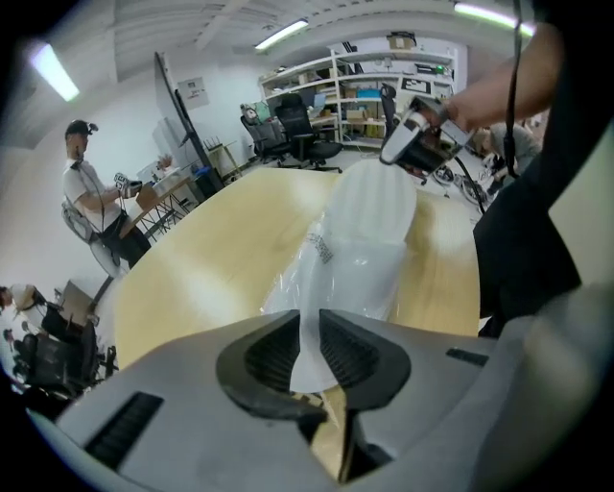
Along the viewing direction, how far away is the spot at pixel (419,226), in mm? 187 millimetres
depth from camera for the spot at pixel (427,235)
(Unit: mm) 173 millimetres
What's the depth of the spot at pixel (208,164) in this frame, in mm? 1376 millimetres
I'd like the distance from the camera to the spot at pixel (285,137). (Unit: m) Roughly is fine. 2.08 metres
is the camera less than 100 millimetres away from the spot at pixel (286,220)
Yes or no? no
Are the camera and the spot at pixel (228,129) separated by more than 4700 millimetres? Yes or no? no
